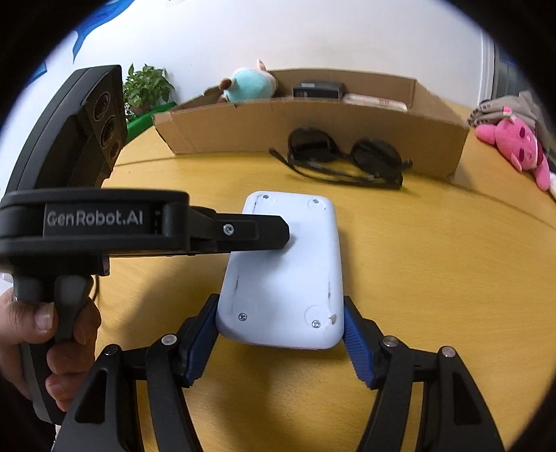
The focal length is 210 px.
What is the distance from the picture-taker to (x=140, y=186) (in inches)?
11.19

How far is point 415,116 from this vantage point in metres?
0.152

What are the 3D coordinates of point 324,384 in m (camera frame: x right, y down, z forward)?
(0.027, 0.084, 0.102)

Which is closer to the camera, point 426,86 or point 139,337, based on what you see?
point 139,337

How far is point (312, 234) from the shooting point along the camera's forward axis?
124 millimetres

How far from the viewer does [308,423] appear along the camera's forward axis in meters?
0.087

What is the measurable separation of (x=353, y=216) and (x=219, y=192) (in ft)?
0.481

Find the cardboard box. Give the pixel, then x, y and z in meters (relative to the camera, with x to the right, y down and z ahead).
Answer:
[255, 126], at (-0.029, -0.137, 0.232)

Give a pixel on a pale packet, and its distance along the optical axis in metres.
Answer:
(375,101), 0.387 metres

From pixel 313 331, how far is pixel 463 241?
0.170m

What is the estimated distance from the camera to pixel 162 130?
0.275 metres

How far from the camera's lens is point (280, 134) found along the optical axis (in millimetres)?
233

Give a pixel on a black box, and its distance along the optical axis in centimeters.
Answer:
[318, 89], 36.0 centimeters

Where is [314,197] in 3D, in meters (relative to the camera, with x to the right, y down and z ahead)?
(0.025, -0.030, 0.146)

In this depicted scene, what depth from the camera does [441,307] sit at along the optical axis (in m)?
0.116

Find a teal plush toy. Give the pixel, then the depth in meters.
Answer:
(250, 85), 0.329 meters

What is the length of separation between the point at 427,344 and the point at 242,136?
0.290 meters

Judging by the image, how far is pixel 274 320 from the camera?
0.312 ft

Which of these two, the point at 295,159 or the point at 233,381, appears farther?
the point at 295,159

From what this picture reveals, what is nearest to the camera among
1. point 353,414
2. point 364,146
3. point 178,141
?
point 353,414

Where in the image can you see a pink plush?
(517,146)

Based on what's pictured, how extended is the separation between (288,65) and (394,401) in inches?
42.94
